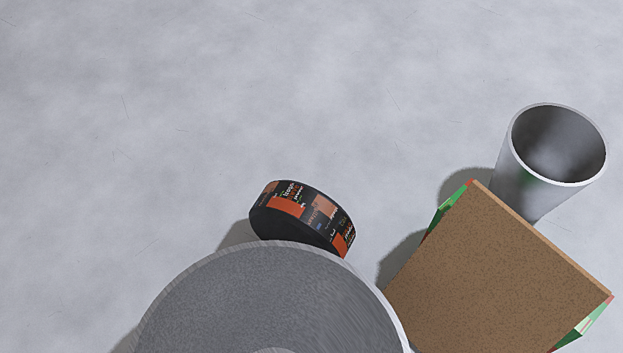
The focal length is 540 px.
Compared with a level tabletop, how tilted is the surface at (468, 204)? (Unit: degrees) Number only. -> 53
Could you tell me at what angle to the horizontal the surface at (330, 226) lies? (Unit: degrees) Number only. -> 37
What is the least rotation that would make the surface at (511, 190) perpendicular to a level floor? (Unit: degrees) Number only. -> 8
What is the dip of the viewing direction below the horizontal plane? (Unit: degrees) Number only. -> 60
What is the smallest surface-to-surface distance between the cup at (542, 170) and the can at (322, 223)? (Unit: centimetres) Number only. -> 13.6
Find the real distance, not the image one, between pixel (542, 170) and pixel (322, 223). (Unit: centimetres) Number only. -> 23.4
